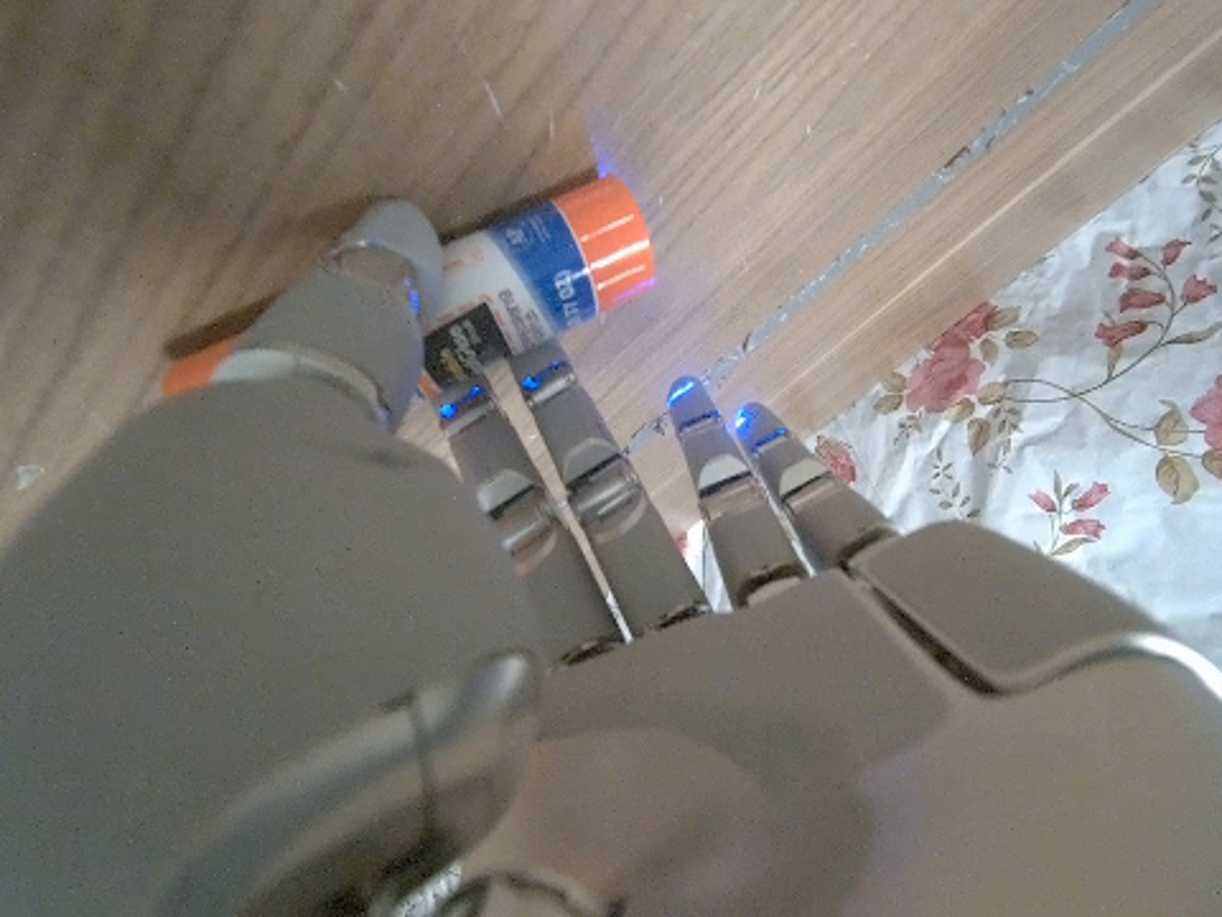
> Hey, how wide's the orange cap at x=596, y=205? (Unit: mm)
16
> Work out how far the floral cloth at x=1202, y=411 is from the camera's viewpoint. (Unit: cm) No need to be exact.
38
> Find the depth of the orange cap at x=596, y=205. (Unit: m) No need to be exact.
0.13
